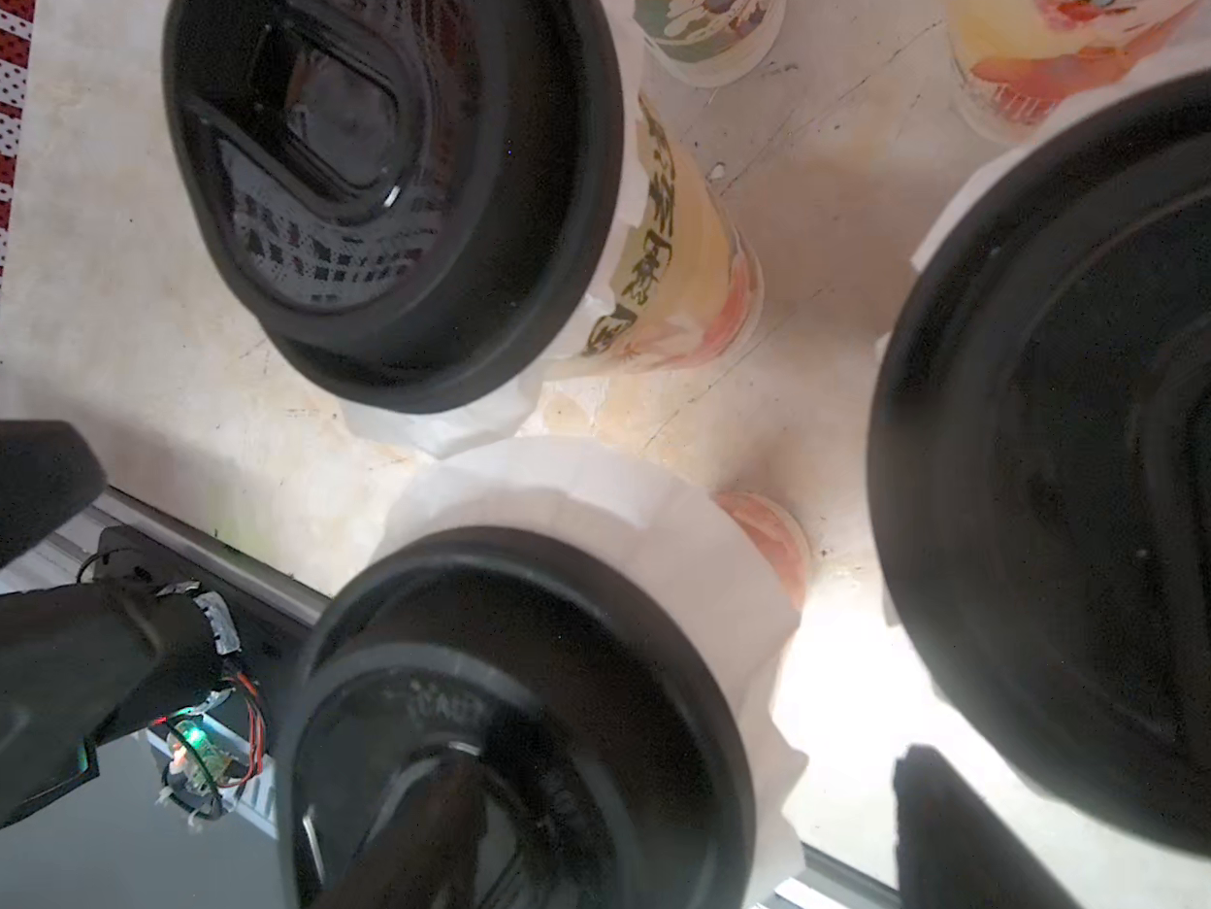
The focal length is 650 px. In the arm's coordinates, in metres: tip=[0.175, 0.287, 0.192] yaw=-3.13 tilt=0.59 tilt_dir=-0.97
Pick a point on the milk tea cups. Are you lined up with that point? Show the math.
Milk tea cups: at (655, 268)
Where the gripper would land: (841, 582)
Gap right in the image ≈ -0.026 m
Gap up in the image ≈ 0.088 m
Image right, in the arm's axes = (cos(yaw), sin(yaw)) = (cos(-3.13), sin(-3.13)) = (-1.000, -0.012)
Image up, in the arm's axes = (-sin(yaw), cos(yaw)) = (0.012, -1.000)
Move = gap right · image right + gap up · image up = -0.026 · (-1.000, -0.012) + 0.088 · (0.012, -1.000) = (0.027, -0.088) m
Target = tip + move = (0.175, 0.287) + (0.027, -0.088) = (0.202, 0.199) m
Length of the move = √(0.027² + (-0.088)²) = 0.092 m
Lined up (within 0.02 m)? 0.092 ≥ 0.02, so no
